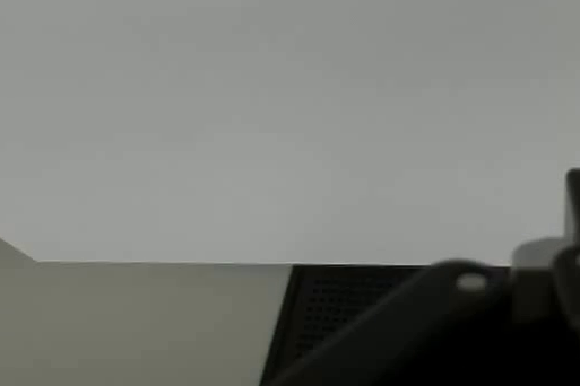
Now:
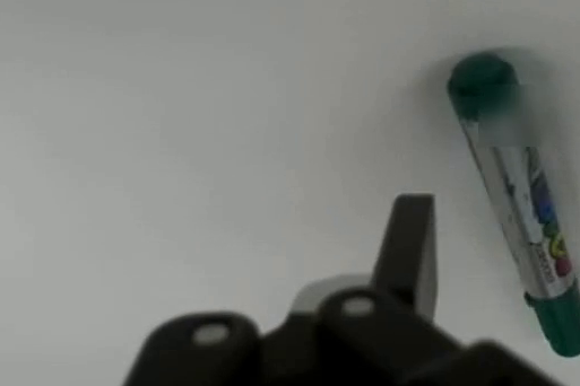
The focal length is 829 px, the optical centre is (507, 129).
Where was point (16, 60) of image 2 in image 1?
out of view
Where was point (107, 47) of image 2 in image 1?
out of view
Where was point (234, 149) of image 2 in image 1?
out of view
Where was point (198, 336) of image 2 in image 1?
on the gripper
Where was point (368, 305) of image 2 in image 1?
on the gripper
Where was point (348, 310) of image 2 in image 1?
on the gripper
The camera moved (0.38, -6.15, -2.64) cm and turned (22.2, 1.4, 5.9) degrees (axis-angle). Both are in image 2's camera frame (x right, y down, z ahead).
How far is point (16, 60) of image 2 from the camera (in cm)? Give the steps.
Same point in image 1: out of view, so can't triangulate
Depth by eye ≈ 24.2 cm
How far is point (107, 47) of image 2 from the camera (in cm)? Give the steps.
Same point in image 1: out of view, so can't triangulate
Depth by eye ≈ 23.8 cm
